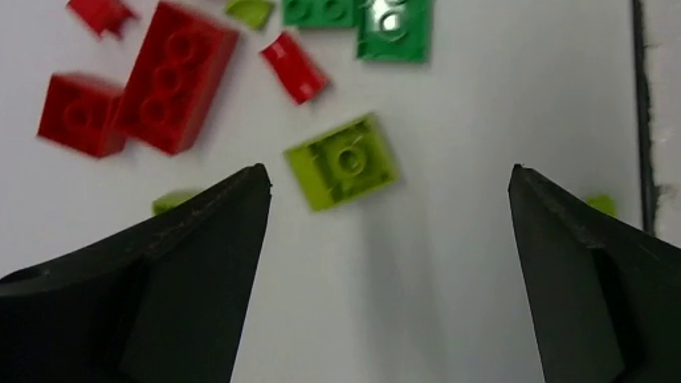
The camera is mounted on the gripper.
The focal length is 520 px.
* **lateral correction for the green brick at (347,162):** left
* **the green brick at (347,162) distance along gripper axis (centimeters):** 5.4
